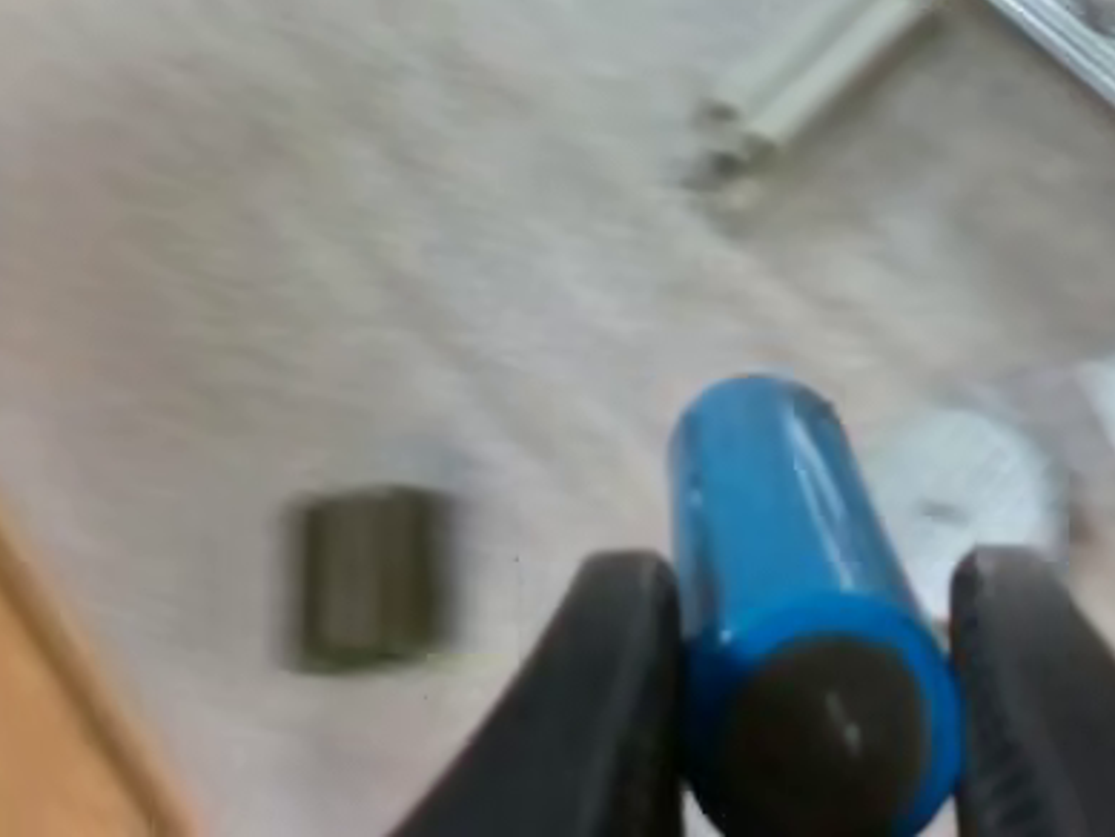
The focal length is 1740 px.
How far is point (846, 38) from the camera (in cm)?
46.9
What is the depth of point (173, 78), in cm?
57.4
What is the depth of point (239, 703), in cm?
47.2
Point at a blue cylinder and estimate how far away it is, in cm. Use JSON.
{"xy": [821, 695], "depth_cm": 9.7}
